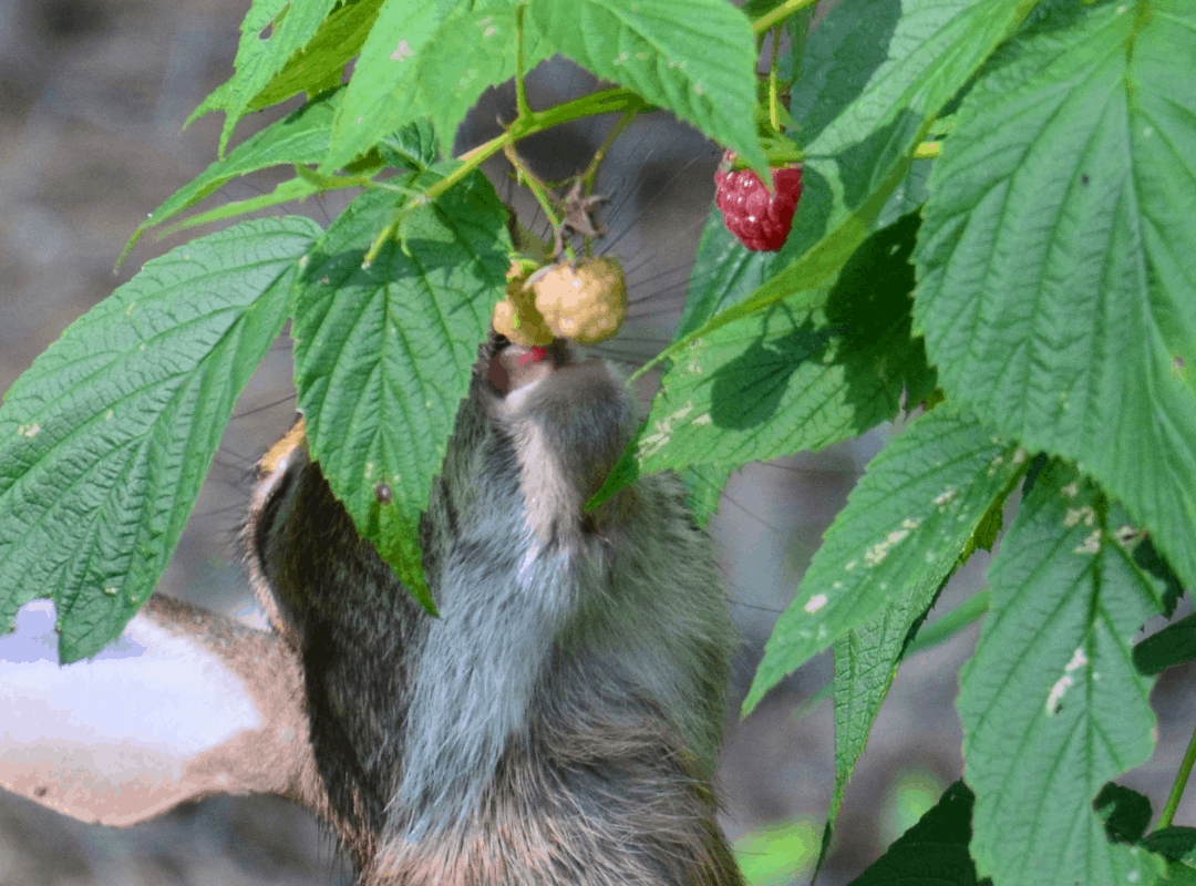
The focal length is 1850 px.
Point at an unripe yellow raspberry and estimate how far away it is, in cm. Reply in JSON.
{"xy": [583, 299], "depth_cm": 27.5}
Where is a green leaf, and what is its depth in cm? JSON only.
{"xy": [394, 351], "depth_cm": 26.3}
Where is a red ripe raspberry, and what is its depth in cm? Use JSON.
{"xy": [758, 204], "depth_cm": 27.3}
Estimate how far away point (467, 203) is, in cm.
27.2
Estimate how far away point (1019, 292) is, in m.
0.216
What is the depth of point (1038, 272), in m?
0.216
